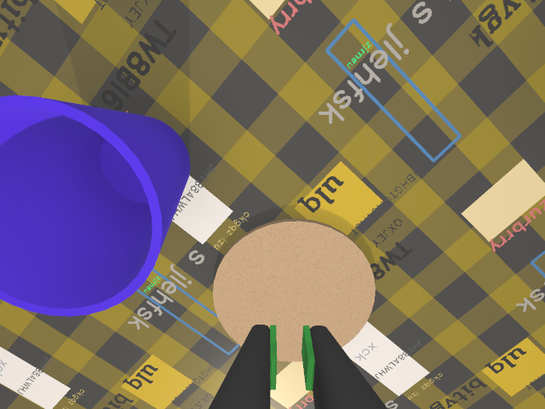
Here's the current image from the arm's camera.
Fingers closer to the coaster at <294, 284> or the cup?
coaster
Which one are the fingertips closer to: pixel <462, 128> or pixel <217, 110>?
pixel <217, 110>
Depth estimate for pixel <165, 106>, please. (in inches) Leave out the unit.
6.6
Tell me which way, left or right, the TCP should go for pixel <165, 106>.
left
